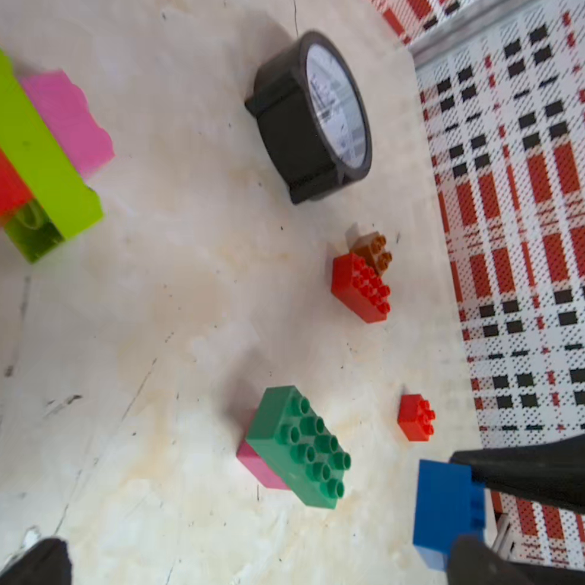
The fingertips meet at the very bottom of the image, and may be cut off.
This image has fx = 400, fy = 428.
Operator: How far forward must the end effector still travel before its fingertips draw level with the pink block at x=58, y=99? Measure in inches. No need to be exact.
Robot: 4in or so.
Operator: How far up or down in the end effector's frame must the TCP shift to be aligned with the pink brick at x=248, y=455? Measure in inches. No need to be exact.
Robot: In the end effector's frame, the vertical correction needed to align with the pink brick at x=248, y=455 is 3in down.
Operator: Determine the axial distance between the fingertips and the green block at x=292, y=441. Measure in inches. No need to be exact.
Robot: Approximately 4in.
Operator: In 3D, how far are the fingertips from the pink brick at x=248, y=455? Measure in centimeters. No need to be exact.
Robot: Distance is 13cm.
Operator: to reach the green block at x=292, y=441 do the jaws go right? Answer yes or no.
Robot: yes
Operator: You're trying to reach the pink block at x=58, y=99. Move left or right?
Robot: Should be left.
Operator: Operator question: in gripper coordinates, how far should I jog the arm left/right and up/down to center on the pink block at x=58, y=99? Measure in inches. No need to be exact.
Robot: It's 3in left and 4in up in the gripper's frame.
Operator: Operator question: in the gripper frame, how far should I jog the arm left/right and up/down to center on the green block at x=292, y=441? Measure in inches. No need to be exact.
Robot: Move 1in right and 2in down.
